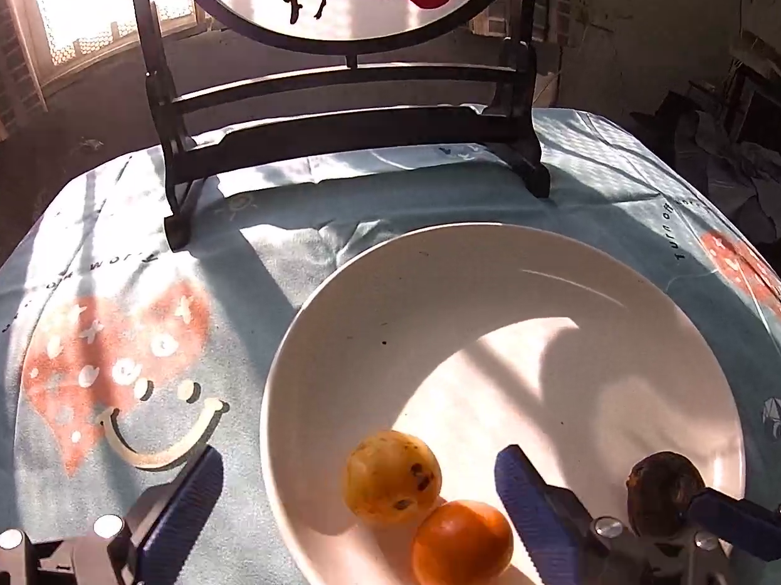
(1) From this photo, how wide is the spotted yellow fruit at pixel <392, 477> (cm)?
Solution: 3.7
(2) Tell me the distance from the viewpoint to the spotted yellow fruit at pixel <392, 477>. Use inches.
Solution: 5.2
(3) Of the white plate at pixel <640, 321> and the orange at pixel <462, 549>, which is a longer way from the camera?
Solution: white plate
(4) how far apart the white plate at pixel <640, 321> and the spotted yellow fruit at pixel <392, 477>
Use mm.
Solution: 193
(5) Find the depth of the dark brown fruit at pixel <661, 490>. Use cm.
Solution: 12.3
